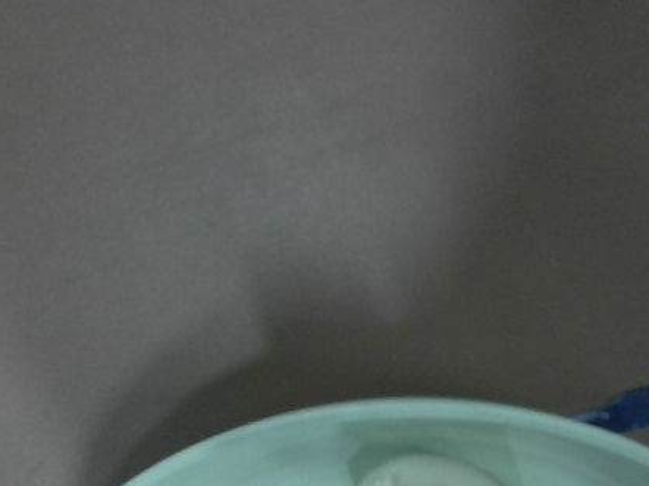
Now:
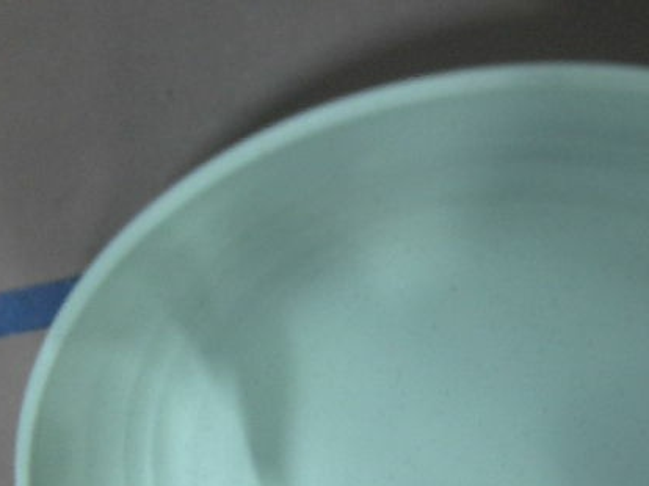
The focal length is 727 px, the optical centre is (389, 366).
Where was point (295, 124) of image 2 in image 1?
[199, 446]
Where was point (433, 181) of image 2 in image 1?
[323, 451]
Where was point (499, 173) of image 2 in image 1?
[373, 443]
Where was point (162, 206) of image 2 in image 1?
out of view
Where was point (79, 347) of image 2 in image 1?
out of view
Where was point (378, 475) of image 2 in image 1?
out of view
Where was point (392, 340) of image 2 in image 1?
out of view
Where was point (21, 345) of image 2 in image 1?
out of view
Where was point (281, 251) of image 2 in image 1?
out of view
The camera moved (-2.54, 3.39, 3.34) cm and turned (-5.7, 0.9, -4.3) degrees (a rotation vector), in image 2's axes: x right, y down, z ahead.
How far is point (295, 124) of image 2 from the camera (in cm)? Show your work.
In image 1: (199, 446)
Lens distortion: small
With the camera's turn undone = (199, 446) rotated by (5.7, -0.9, 4.3) degrees = (185, 359)
Disparity in y = 359 - 124 = 235 px
Pixels from centre = 359 - 366 = -7 px
Depth = (focal length * move down - pixels from centre * move ahead) / disparity = (727 * 3.39 - (-7) * 3.34) / 235 = (2464.53 - (-23.38)) / 235 = 2487.91 / 235 = 10.6 cm
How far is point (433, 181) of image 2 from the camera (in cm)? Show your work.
In image 1: (323, 451)
Lens distortion: small
With the camera's turn undone = (323, 451) rotated by (5.7, -0.9, 4.3) degrees = (308, 373)
Disparity in y = 373 - 181 = 192 px
Pixels from centre = 373 - 366 = 7 px
Depth = (focal length * move down - pixels from centre * move ahead) / disparity = (727 * 3.39 - 7 * 3.34) / 192 = (2464.53 - 23.38) / 192 = 2441.15 / 192 = 12.7 cm
